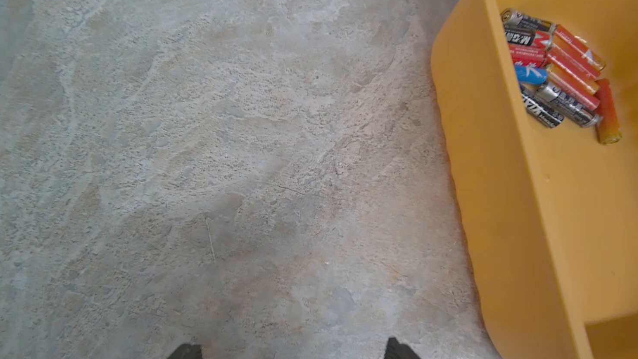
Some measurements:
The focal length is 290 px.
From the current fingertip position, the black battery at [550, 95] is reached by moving 0.172m right, 0.051m up and 0.140m forward.
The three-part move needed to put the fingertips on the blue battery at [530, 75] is 0.158m right, 0.062m up and 0.145m forward.
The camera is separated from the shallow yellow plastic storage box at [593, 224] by 0.187m.
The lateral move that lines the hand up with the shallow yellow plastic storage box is 0.191m right.
